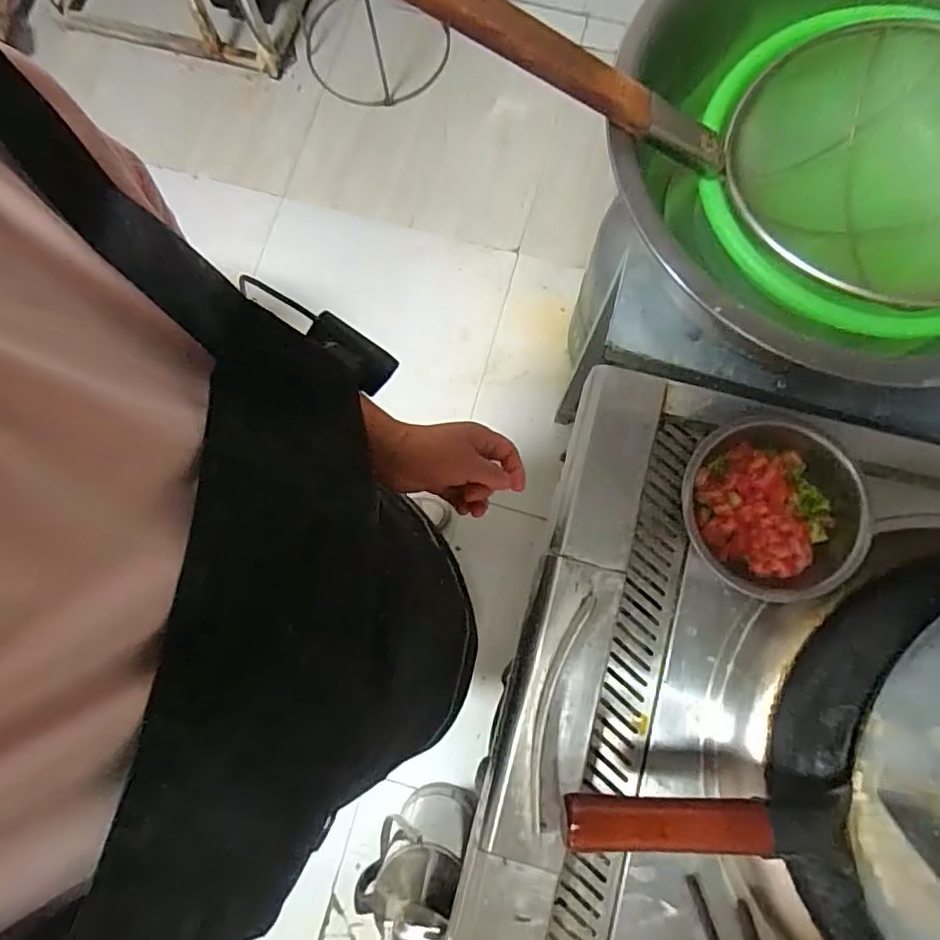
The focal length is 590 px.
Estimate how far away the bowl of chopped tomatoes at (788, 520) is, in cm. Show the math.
Opposite edges: (682, 509), (869, 509)
True size ≈ 17.1 cm
Apparent size = 869 − 682 = 187 px
Depth = focal length × true size ÷ apparent size = 590 × 17.1 ÷ 187 = 54.0 cm
